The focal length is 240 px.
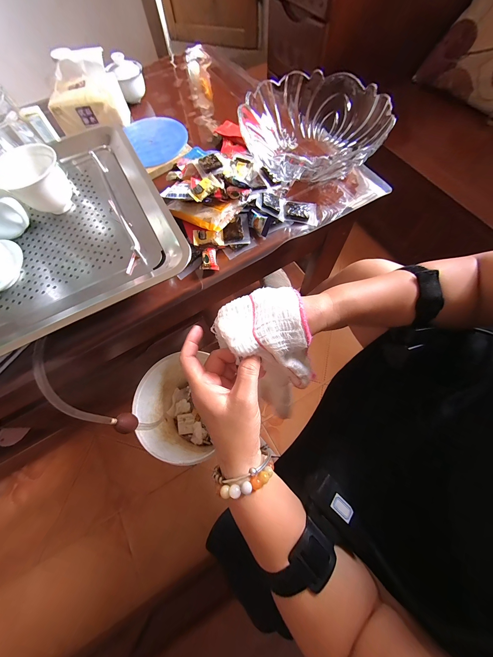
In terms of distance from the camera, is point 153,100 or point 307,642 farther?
point 153,100

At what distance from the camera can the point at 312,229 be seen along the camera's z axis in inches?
16.54

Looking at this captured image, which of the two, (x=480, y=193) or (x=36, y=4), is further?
(x=36, y=4)

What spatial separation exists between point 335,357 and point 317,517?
0.677 meters

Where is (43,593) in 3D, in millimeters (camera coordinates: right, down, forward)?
(-565, 736, 656)

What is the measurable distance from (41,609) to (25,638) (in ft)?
0.178

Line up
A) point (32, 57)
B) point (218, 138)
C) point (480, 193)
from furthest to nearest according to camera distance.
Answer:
point (32, 57) > point (480, 193) > point (218, 138)

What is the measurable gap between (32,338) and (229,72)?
2.756 ft

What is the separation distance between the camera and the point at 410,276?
0.276 metres

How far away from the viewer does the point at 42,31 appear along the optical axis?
1384 mm

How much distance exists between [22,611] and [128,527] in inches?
12.56

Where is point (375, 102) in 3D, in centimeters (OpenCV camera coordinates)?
(21.7, -37.9, 39.6)

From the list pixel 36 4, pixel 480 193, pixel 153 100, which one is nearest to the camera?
pixel 153 100

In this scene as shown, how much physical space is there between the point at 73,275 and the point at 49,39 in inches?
86.43

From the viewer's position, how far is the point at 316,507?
24.2cm

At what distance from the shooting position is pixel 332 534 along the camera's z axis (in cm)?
23.4

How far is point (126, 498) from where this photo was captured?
29.13 inches

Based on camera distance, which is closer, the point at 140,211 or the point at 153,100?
the point at 140,211

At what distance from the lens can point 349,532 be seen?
0.236 meters

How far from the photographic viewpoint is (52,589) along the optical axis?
2.149 feet

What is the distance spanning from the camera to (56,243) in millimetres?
371

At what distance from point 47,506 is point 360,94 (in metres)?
1.332

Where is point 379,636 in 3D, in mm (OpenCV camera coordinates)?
(103, 239, 183)
